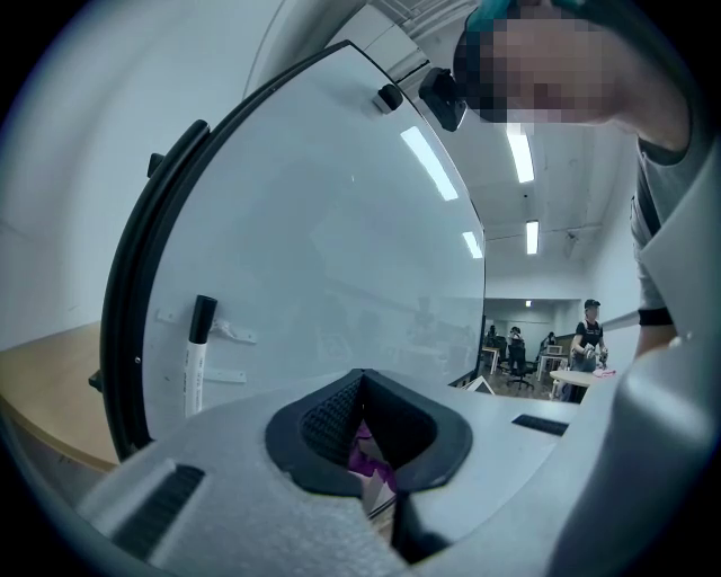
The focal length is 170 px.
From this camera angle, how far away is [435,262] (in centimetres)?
40.2

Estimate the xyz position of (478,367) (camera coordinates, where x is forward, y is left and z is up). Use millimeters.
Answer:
(815, -684, -473)

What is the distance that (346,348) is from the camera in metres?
0.22

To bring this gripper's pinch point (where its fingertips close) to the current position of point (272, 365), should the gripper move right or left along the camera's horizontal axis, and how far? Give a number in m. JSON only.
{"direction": "left", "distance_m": 0.098}

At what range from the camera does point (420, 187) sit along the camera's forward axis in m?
0.37

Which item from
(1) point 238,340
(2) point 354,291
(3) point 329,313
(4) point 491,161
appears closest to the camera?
(1) point 238,340

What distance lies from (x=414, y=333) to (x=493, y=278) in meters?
5.36

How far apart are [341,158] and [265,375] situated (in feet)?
0.96

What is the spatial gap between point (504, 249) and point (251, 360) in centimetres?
545.9

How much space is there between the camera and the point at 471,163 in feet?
6.35

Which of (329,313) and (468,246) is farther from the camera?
(468,246)

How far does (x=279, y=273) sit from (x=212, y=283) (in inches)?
2.53

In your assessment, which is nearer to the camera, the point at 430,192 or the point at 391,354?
the point at 391,354

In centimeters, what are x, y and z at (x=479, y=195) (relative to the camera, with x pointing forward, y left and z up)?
(246.5, -213.2, 162.9)

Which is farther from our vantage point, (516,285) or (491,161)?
(516,285)

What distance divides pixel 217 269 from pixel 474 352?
1031mm

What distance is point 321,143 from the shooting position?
0.19 metres

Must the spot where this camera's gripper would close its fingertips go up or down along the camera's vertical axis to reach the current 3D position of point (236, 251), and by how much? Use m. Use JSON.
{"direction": "up", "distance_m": 0.085}

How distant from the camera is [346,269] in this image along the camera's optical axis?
0.22 metres

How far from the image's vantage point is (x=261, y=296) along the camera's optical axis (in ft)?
0.50

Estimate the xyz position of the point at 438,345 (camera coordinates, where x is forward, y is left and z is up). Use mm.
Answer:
(425, -214, -160)

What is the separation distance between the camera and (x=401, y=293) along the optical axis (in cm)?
30.3

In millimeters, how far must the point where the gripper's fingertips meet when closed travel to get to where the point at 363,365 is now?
144

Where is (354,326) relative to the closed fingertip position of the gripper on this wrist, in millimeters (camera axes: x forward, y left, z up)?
(119, 16, -1)

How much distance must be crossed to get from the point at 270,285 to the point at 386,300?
17.8cm

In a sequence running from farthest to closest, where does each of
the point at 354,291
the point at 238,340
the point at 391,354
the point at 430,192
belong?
the point at 430,192
the point at 391,354
the point at 354,291
the point at 238,340

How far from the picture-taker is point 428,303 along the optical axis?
37.8cm
